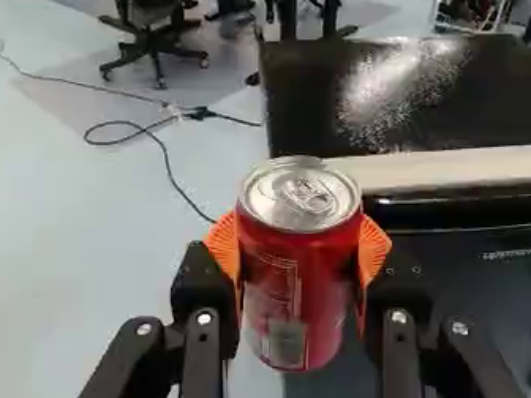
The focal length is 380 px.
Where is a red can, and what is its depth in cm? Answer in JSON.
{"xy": [291, 285], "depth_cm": 16.8}
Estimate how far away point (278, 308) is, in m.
0.18
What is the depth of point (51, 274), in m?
1.19
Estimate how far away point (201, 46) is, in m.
2.70
